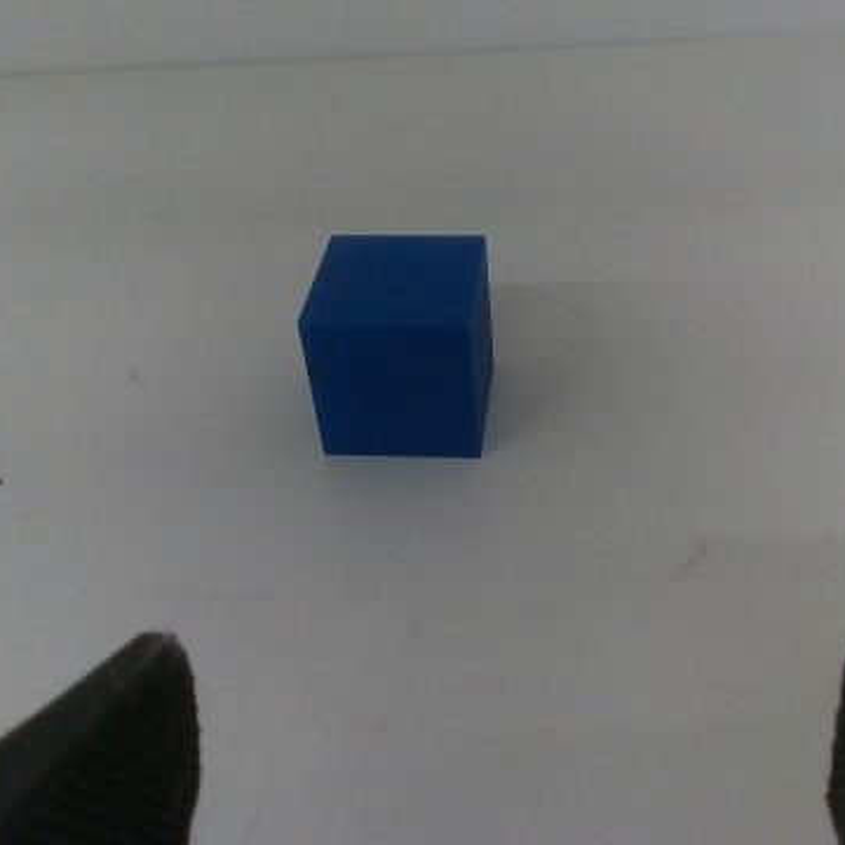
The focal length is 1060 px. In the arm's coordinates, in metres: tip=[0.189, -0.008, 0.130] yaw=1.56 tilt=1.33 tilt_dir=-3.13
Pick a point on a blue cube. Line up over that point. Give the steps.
Blue cube: at (397, 332)
Going straight down, the gripper lands: below the image
Gap right in the image ≈ -0.029 m
Gap up in the image ≈ 0.189 m
Image right, in the arm's axes = (cos(yaw), sin(yaw)) = (cos(1.56), sin(1.56)) = (0.011, 1.000)
Image up, in the arm's axes = (-sin(yaw), cos(yaw)) = (-1.000, 0.011)
Move = gap right · image right + gap up · image up = -0.029 · (0.011, 1.000) + 0.189 · (-1.000, 0.011) = (-0.189, -0.027) m
Goal = tip + move = (0.189, -0.008) + (-0.189, -0.027) = (0.000, -0.035) m
Length of the move = √((-0.189)² + (-0.027)²) = 0.191 m
Already lined up (within 0.02 m)? 0.191 ≥ 0.02, so no
